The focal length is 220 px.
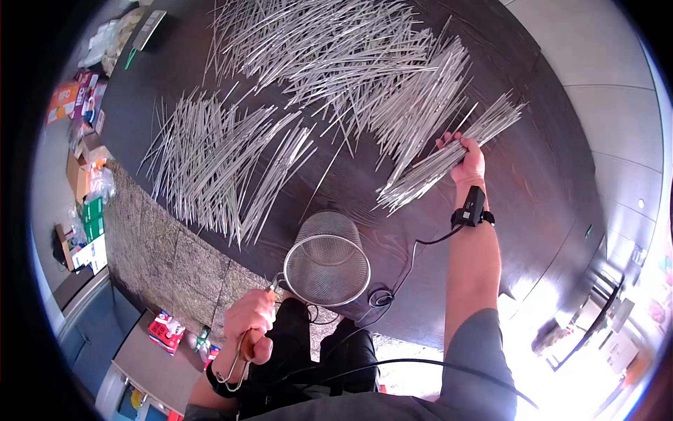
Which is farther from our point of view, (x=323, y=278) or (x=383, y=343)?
(x=383, y=343)

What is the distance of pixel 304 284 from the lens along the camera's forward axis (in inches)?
16.60

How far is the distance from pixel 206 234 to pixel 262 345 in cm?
42.7

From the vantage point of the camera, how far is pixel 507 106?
1.223 feet

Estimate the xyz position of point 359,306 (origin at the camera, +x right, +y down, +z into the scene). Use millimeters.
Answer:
(-2, 290, 617)

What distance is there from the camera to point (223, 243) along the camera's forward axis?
1.630 feet

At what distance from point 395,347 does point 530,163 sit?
1.475 m

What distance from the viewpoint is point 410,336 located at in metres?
0.682

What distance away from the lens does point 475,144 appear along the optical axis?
39.6 centimetres

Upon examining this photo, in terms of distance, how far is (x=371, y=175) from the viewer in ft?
1.603

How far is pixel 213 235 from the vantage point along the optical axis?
48.6 cm

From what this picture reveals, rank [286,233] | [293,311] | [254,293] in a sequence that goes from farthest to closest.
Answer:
1. [293,311]
2. [286,233]
3. [254,293]

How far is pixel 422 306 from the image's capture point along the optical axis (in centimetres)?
63.0

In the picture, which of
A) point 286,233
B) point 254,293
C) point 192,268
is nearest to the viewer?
point 254,293

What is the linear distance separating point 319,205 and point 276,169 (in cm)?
13.2

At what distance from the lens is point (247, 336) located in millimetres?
207

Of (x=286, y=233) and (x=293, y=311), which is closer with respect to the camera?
(x=286, y=233)

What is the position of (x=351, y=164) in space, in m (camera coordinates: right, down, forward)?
(-0.020, -0.106, 0.474)

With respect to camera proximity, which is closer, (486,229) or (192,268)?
(486,229)

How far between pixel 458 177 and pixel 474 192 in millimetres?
111

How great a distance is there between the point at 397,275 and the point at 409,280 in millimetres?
38

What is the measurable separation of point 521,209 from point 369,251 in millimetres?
529

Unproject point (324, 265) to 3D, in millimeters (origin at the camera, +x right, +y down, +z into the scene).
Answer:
(-90, 136, 527)
